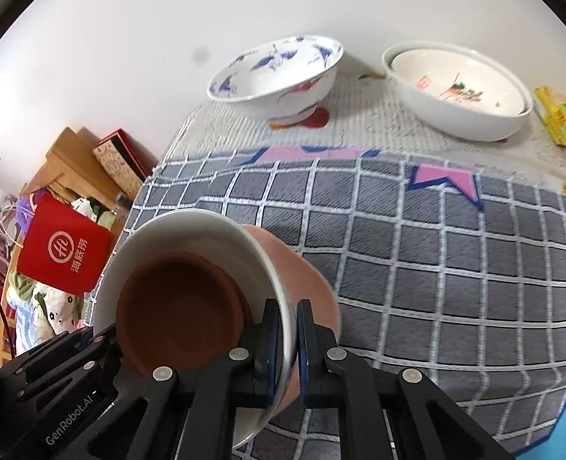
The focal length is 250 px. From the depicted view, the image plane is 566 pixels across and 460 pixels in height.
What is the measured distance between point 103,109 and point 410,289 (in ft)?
2.452

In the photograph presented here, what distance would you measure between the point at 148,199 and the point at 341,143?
27.8 cm

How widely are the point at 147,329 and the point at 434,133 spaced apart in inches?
12.80

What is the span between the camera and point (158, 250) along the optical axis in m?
0.133

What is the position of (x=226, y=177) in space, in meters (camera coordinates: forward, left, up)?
(0.265, 0.063, 0.059)

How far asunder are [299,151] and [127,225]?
0.266m

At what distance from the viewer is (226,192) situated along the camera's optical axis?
0.251 meters

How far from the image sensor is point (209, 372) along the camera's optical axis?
65mm

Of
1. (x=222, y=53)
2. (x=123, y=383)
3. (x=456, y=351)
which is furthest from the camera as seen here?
(x=222, y=53)

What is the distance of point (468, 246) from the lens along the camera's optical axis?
0.545 feet

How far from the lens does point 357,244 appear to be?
0.198 metres

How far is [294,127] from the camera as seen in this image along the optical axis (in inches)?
11.83

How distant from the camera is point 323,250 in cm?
20.5

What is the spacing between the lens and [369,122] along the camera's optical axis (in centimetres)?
26.5

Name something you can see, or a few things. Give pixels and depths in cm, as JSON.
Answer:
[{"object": "pale cloth", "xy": [382, 116], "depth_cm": 26.5}]

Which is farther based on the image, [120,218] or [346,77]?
[120,218]

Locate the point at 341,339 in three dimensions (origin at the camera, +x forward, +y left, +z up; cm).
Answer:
(16.2, -4.3, -7.9)

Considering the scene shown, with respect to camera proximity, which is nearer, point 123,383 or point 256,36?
point 123,383
